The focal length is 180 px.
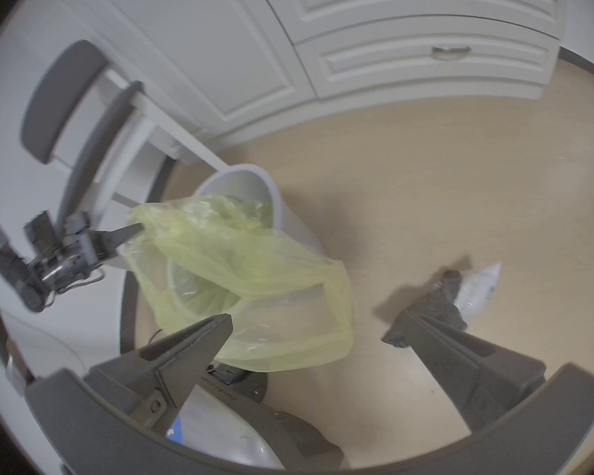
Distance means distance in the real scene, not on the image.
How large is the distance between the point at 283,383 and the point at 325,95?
2.582 feet

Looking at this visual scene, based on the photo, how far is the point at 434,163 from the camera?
1.128ft

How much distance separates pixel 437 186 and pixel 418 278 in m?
0.212

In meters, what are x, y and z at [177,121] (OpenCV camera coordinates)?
(-0.494, -0.453, 0.582)

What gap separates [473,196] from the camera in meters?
0.286

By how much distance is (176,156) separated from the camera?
797mm

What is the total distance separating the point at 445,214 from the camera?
1.019 feet

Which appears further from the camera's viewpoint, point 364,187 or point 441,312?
point 364,187

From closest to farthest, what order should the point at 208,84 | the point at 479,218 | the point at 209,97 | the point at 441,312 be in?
1. the point at 441,312
2. the point at 479,218
3. the point at 208,84
4. the point at 209,97

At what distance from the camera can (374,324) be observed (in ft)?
1.069

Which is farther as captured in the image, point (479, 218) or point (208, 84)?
point (208, 84)

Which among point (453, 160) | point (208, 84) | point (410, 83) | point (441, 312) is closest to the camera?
point (441, 312)

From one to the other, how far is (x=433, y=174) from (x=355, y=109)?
0.342 m

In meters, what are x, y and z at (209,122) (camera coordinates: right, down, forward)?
(-0.347, -0.436, 0.597)

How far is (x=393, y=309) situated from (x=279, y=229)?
0.933 ft

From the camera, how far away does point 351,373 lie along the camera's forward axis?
31.6 cm

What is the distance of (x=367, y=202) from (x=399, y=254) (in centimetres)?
14.0

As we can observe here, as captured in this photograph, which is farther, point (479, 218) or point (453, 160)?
point (453, 160)

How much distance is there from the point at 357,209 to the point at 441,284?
23.7 cm

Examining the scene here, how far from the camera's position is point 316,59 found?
13.71 inches

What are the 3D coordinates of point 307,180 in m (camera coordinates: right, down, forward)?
(0.028, -0.159, 0.498)

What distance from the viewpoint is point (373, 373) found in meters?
0.298

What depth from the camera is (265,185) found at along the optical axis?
0.248m
